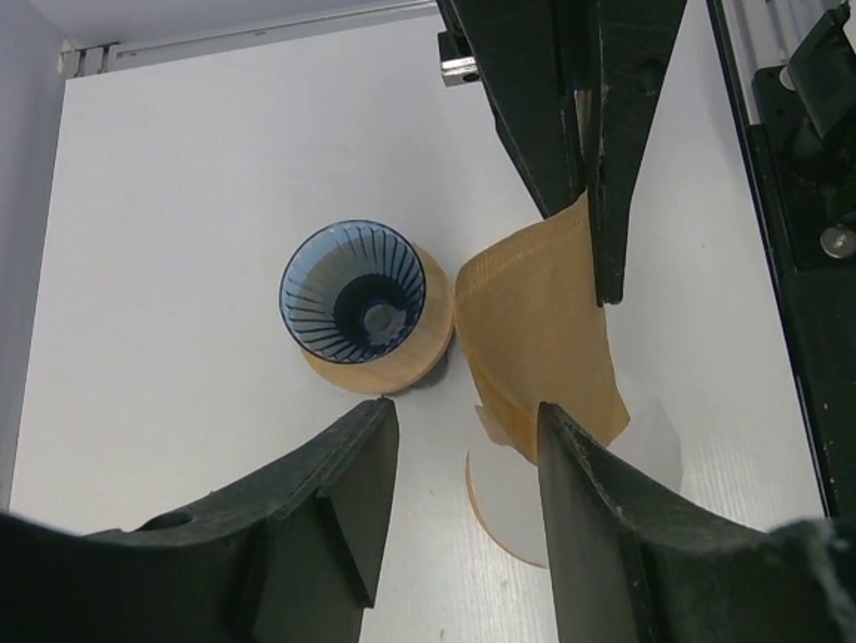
Depth-wise, along the approach, the brown paper coffee filter near 528,317 lies in front of the fingers by 1.1 inches.
In the left-right direction, the brown paper coffee filter near 528,317 is displaced from the claw by 0.7 inches to the right.
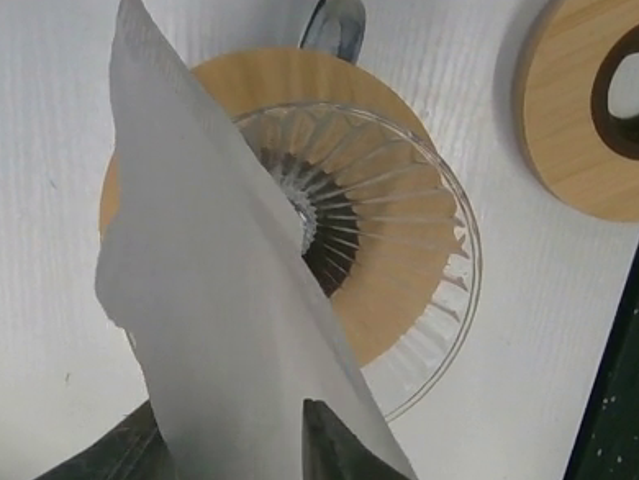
In the left-right direction, the white paper filter near 205,279 is displaced from the claw by 0.2 inches to the left.
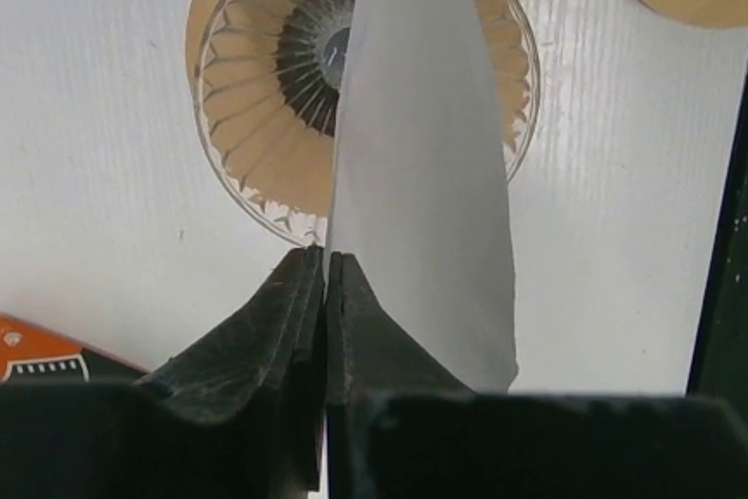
In the left-right direction, the white paper filter near 421,191 is displaced from the claw by 0.7 inches to the right.
